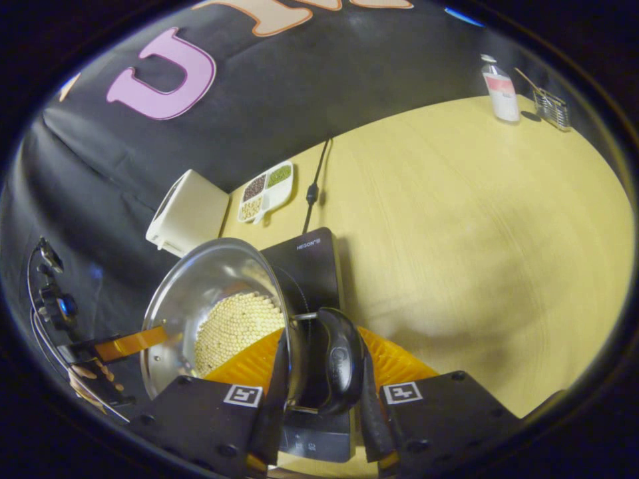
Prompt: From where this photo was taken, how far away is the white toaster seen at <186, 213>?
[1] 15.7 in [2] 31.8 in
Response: [1] 15.7 in

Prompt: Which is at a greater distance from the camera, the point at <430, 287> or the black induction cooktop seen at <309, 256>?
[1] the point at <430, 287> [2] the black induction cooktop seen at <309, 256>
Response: [2] the black induction cooktop seen at <309, 256>

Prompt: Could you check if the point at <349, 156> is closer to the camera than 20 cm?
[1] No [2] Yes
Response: [1] No

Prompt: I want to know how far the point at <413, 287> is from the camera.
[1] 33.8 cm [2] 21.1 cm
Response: [2] 21.1 cm

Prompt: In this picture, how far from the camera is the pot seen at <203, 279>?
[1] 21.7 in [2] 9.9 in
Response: [2] 9.9 in

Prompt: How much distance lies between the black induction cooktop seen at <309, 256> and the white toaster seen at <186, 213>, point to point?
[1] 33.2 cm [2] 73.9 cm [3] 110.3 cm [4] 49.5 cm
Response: [1] 33.2 cm

